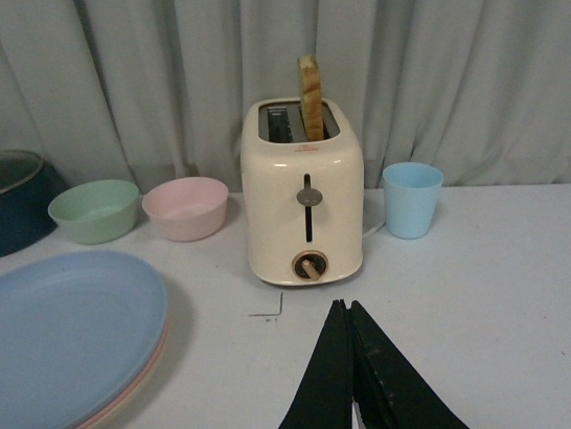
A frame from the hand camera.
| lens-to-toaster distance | 0.39 m |
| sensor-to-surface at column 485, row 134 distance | 0.61 m |
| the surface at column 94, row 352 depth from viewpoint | 0.41 m |
